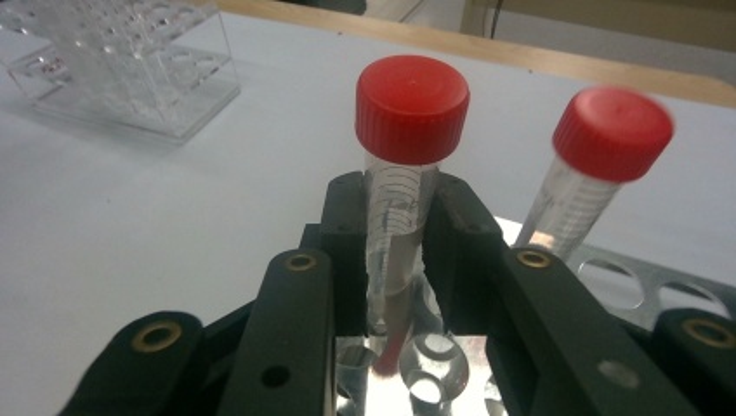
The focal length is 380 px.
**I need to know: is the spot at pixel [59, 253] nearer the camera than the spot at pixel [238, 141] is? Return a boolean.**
True

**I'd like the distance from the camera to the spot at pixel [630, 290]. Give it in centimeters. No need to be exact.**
20 cm.

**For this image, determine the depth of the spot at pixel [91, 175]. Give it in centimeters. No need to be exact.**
26 cm.

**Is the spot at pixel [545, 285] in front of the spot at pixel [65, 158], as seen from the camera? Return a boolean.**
True

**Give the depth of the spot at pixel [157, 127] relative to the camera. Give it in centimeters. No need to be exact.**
28 cm.

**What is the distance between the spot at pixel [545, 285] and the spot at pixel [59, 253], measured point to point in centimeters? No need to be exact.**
26 cm.

